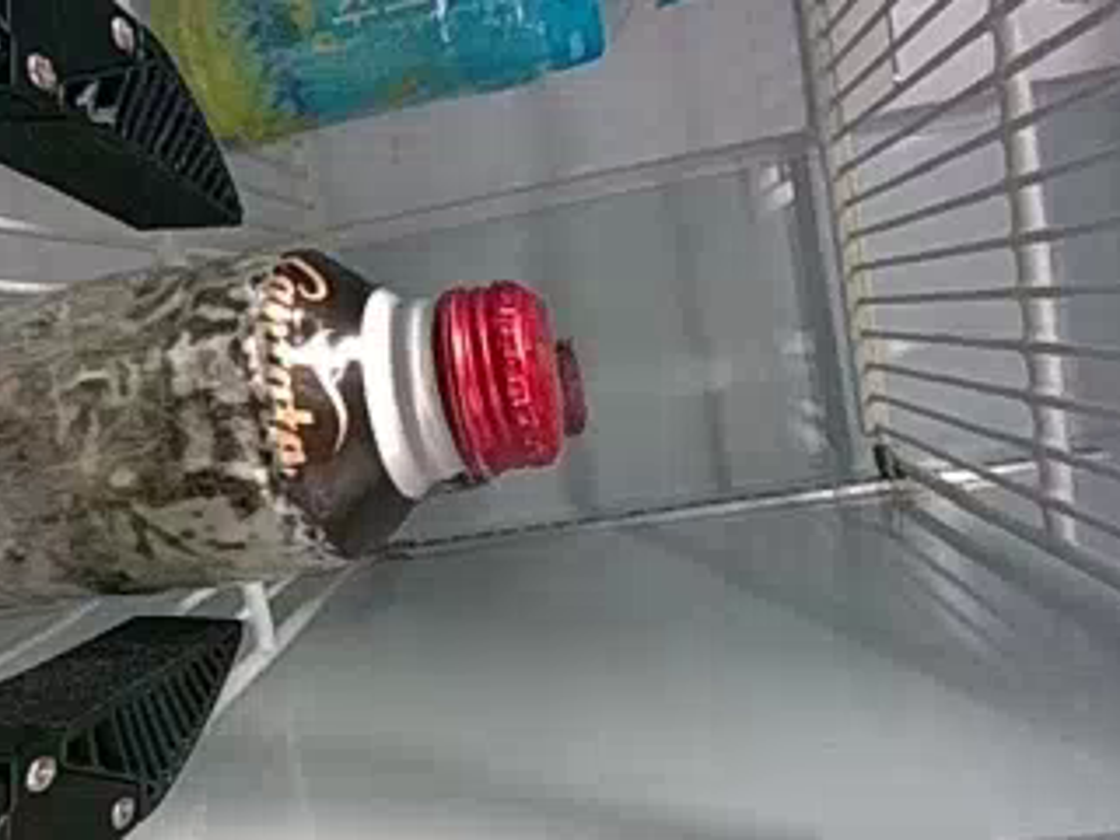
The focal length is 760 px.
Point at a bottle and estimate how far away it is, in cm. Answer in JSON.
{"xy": [173, 428], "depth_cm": 13.1}
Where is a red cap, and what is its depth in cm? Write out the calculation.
Location: (509, 372)
Edge pixels: (494, 284), (525, 467)
Size in the image = √((525 - 494)² + (467 - 284)²) = 186 px
Real size ≈ 3.6 cm
Distance = focal length × real size / size in the image = 760 × 3.6 / 186 = 14.7 cm
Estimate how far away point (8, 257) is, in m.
0.45
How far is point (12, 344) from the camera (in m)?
0.14
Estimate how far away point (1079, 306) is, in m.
0.41
